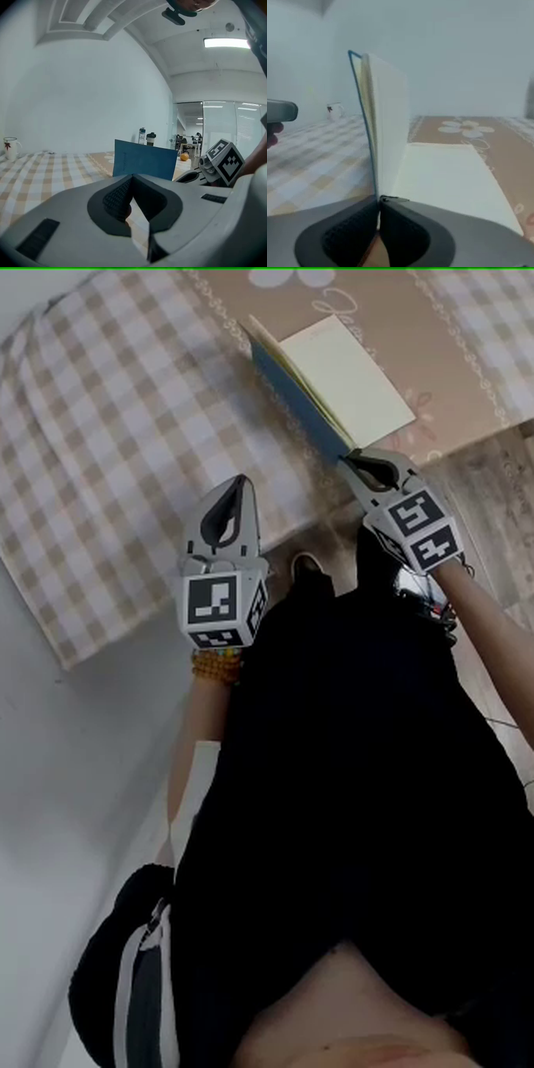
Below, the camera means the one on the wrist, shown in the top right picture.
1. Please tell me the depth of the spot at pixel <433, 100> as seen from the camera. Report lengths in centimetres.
59.0 centimetres.
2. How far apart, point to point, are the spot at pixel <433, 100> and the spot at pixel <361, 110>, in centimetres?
38.8 centimetres.
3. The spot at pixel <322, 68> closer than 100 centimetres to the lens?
Yes.
